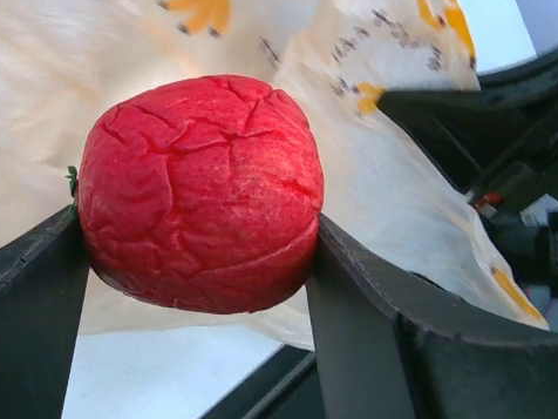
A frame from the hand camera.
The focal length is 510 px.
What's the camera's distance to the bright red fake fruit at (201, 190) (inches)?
4.4 inches

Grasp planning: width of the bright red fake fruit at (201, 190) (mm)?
60 millimeters

